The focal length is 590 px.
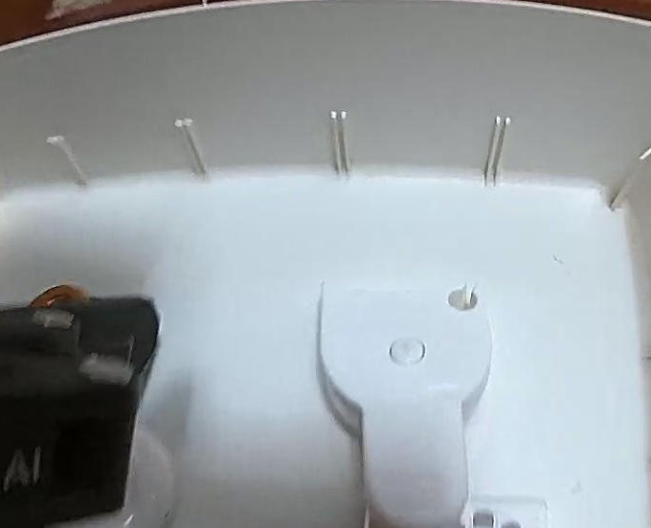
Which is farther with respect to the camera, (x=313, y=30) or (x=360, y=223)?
(x=360, y=223)

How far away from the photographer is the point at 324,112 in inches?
8.06

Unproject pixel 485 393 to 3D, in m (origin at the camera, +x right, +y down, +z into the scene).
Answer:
(0.052, 0.041, 0.184)

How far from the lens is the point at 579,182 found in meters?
0.213

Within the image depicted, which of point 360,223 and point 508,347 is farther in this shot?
point 360,223

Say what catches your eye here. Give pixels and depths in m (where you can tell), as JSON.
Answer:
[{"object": "green-and-gold bottle", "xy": [60, 297]}, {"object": "white ball", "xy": [151, 493], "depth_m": 0.166}]

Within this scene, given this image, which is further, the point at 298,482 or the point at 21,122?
the point at 21,122

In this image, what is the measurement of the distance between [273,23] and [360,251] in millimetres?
87

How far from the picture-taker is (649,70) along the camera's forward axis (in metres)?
0.161

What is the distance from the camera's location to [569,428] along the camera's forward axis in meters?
0.176

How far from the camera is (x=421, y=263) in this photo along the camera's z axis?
209 millimetres

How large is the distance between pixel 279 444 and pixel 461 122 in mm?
126

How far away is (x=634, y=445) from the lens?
170mm

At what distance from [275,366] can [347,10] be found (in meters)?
0.118

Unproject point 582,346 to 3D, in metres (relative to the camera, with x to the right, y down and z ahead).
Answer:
(0.088, 0.026, 0.188)

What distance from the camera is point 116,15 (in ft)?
2.593

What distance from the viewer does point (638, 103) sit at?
17.3cm

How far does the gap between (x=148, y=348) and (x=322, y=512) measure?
0.089 m
